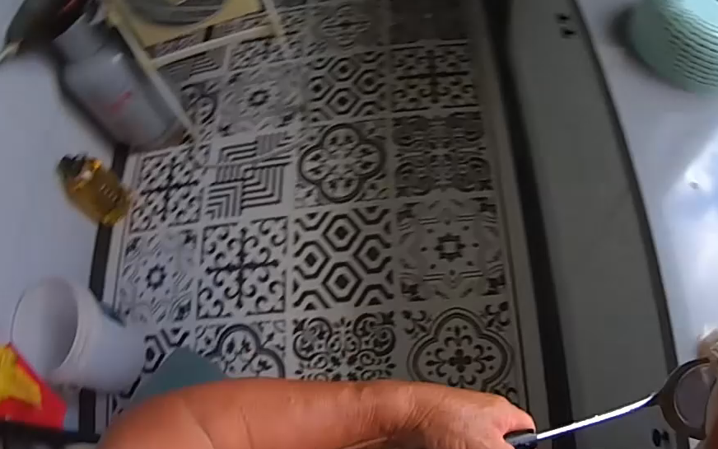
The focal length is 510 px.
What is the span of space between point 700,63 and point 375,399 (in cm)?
71.9

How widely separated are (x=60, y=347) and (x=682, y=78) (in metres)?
1.561

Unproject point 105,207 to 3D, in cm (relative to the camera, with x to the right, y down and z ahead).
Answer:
(-93.5, -8.9, 170.6)

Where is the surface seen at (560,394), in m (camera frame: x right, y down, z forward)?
(0.537, 0.453, 1.237)

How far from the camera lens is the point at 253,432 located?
0.314m

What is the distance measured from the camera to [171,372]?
147.3 cm

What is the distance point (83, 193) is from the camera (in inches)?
64.17

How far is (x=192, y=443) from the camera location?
29.4 cm

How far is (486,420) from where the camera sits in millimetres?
347

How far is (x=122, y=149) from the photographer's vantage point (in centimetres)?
198.0

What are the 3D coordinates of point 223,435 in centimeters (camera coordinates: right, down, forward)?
(-9.3, 13.4, 30.6)

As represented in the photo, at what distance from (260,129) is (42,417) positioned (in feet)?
3.991

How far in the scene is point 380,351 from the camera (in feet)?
4.646

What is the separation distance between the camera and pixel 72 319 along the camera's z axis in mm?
1193

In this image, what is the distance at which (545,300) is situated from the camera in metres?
1.370
